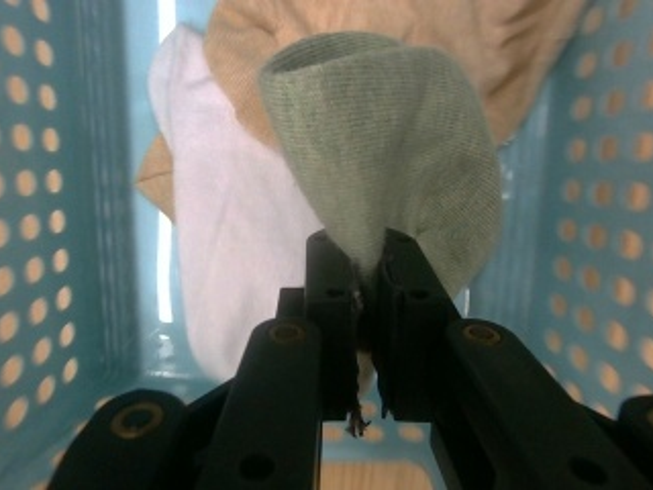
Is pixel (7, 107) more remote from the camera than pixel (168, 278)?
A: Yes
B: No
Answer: B
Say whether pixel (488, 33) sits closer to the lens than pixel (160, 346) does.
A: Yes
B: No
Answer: A
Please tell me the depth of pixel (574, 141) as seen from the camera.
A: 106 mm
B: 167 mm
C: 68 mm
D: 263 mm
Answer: B
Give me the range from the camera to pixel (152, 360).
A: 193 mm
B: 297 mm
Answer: A
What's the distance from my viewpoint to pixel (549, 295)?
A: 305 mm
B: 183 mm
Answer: B
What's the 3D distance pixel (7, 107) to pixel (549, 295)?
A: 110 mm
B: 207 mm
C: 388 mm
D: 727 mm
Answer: B
